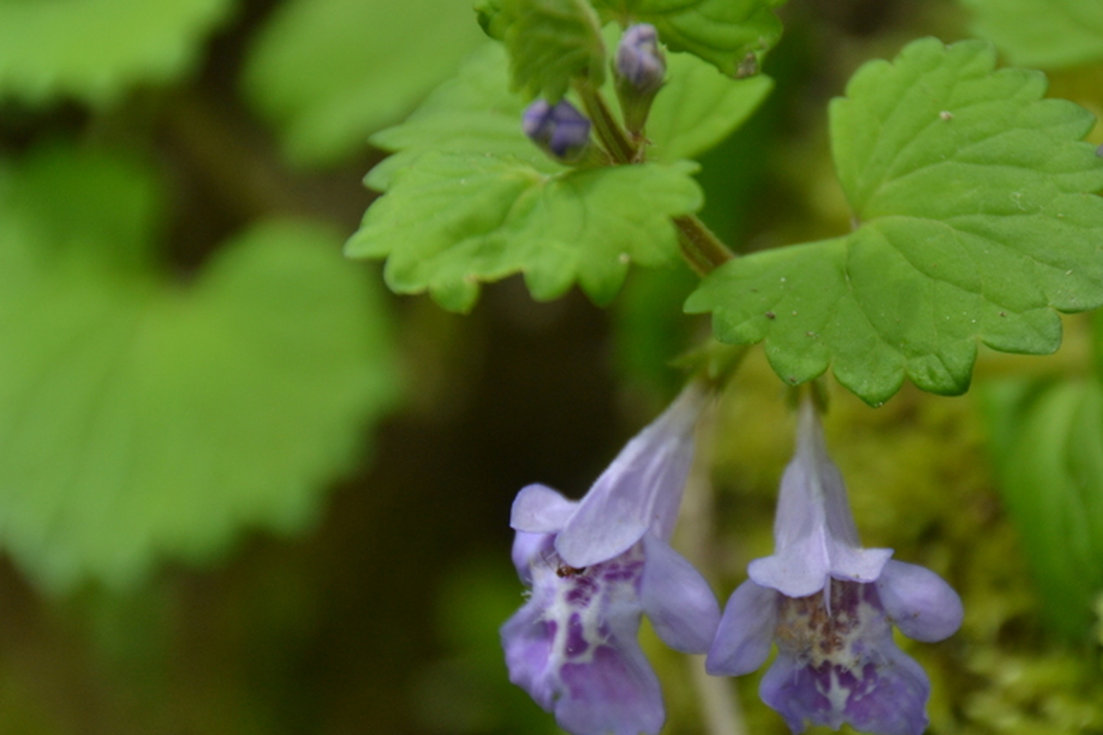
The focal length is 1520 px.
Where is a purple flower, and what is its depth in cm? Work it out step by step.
Position in the image: (607, 586)
Edge pixels: (572, 734), (689, 388)
Size in the image = √((689 - 572)² + (734 - 388)²) = 365 px
Physical size ≈ 2.1 cm
Distance = focal length · physical size / size in the image = 1520 · 2.1 / 365 = 8.7 cm
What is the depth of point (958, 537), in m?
0.122
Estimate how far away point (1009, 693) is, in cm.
11.3
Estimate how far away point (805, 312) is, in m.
0.084
